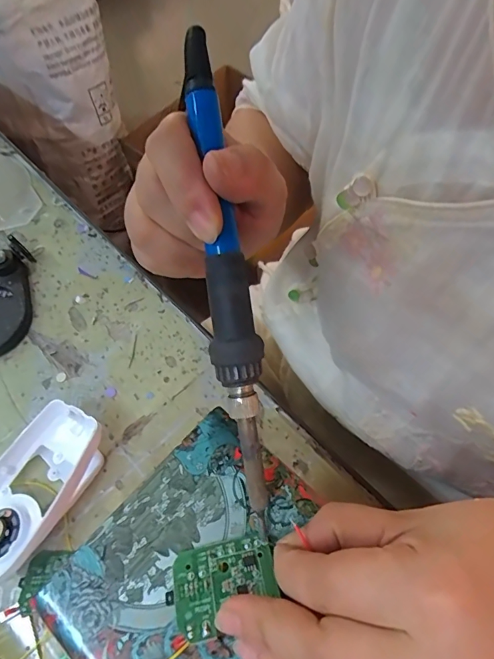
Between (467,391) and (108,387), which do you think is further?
(108,387)

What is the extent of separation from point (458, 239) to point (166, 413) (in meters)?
0.219

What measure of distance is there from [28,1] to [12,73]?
0.378 ft

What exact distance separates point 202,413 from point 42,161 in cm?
80.4

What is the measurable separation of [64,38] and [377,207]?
2.629ft

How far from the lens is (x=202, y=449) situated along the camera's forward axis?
0.680ft

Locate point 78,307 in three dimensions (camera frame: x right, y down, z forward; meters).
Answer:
(-0.140, -0.018, 0.354)

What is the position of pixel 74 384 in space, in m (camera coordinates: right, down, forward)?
(-0.132, 0.042, 0.325)

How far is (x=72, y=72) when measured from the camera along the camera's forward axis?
2.594ft

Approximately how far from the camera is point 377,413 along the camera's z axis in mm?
302

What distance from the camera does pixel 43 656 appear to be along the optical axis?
9.71 inches

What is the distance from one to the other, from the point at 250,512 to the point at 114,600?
0.067 metres

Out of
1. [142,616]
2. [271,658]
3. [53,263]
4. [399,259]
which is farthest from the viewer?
[53,263]

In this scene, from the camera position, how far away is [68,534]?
278 mm

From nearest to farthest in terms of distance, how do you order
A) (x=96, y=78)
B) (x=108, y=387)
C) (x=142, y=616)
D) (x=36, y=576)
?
(x=142, y=616) < (x=36, y=576) < (x=108, y=387) < (x=96, y=78)

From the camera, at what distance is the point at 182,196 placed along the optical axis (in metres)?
0.160

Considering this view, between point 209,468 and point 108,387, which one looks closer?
point 209,468

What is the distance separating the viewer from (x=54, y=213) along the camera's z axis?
0.402 m

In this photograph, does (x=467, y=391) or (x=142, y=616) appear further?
(x=467, y=391)

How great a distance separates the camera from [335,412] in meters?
0.327

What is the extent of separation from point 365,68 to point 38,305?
297 mm

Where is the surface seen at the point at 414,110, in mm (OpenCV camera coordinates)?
(79, -104, 202)

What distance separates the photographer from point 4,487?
0.915 ft
